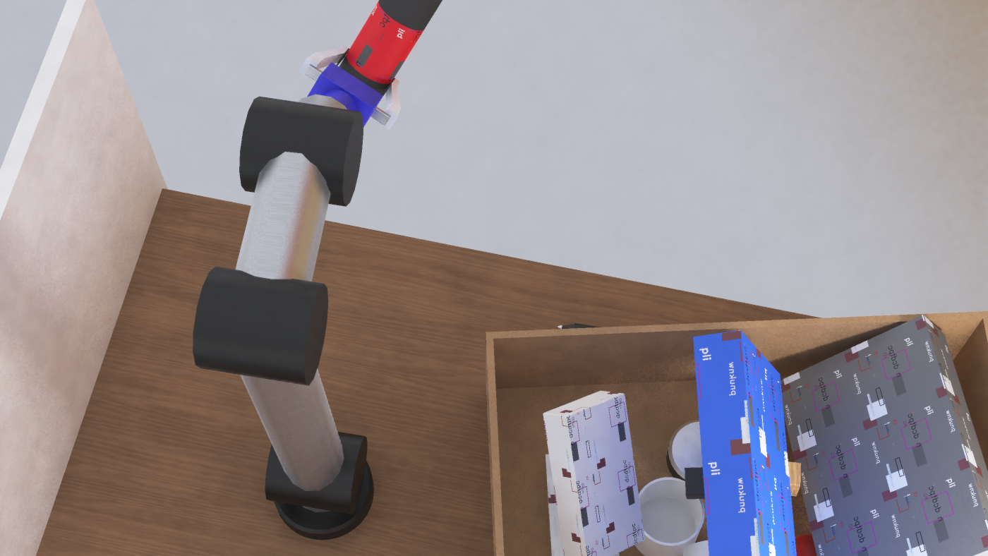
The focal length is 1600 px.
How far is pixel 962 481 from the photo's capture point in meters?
1.76

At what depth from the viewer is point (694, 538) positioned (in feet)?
6.19

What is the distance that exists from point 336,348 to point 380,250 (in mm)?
150

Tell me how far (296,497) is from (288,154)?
508mm

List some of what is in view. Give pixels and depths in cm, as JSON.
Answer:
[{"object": "box", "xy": [594, 475], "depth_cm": 181.0}]

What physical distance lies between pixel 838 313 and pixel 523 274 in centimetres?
96.2

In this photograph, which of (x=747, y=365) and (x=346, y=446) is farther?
(x=346, y=446)

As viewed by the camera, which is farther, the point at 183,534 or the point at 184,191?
the point at 184,191

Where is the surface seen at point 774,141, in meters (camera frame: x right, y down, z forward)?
(0.530, -0.258, 3.026)

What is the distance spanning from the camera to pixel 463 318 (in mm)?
2085

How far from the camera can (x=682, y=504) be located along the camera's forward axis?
6.434 feet

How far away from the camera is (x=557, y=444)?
1.80 m

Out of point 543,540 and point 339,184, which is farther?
point 543,540

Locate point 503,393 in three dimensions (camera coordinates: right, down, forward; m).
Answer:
(0.012, 0.147, 2.038)

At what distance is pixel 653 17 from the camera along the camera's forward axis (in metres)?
3.14

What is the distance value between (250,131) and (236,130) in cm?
153.0

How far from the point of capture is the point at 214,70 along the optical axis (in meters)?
3.09

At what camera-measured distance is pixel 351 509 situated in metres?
1.88
